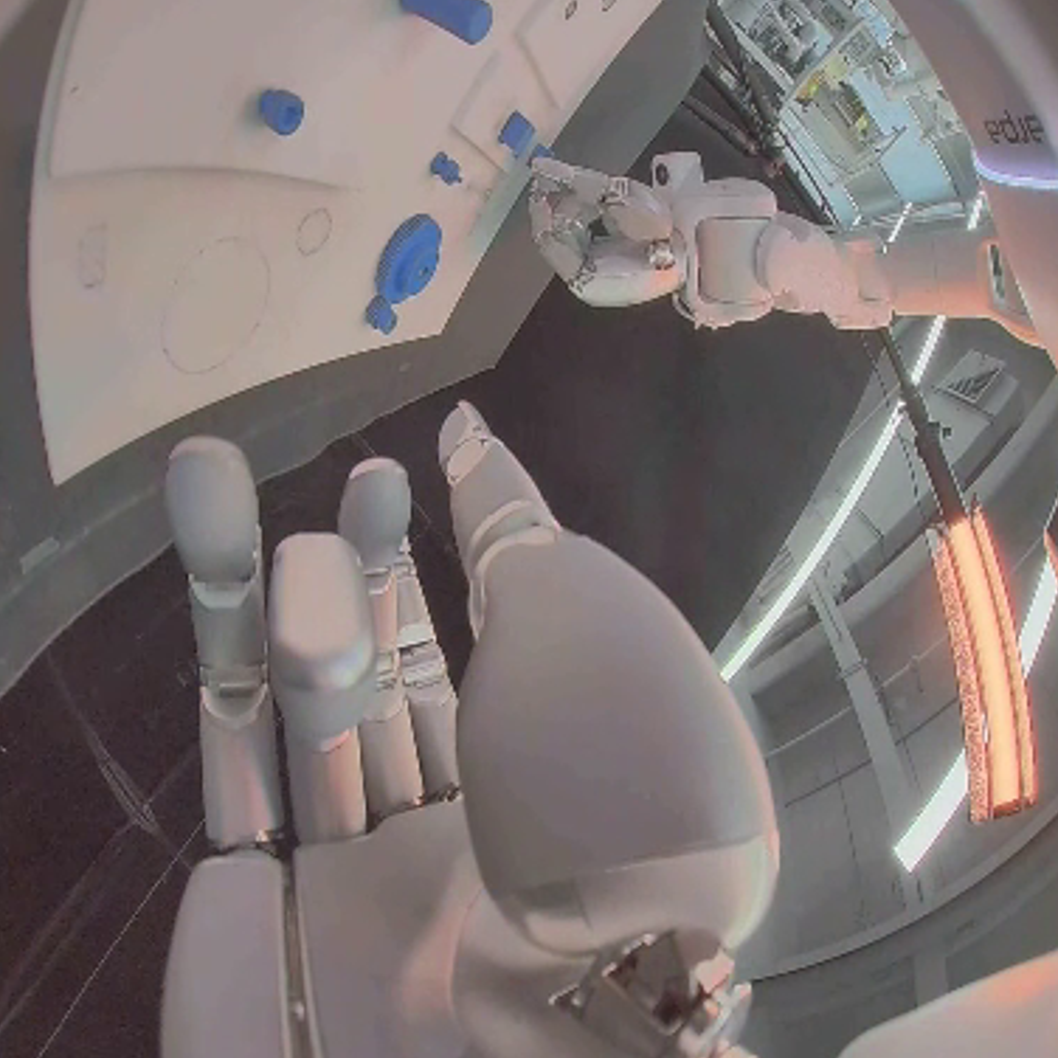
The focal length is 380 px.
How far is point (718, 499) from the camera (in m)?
1.07
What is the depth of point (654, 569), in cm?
117.2
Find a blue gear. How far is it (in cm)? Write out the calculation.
Position in the image: (406, 265)
Edge pixels: (388, 301), (430, 218)
Size in pixels = √((430 − 388)² + (301 − 218)²) = 93 px
Physical size ≈ 5.9 cm
Depth = focal length × physical size ÷ size in pixels = 380 × 5.9 ÷ 93 = 24.1 cm
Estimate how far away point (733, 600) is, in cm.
116.2
